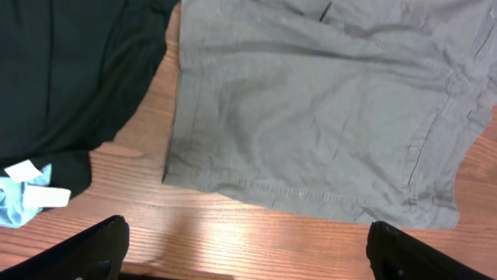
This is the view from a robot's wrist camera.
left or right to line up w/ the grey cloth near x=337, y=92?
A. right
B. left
A. right
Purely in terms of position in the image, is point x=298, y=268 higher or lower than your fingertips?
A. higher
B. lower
B. lower
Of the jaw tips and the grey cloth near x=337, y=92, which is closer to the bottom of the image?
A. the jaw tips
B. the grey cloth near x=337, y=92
A. the jaw tips
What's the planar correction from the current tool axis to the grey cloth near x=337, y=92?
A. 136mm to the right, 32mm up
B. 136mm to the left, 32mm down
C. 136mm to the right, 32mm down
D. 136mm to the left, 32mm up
C. 136mm to the right, 32mm down
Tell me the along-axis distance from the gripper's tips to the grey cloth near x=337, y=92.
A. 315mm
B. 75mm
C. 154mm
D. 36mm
A. 315mm
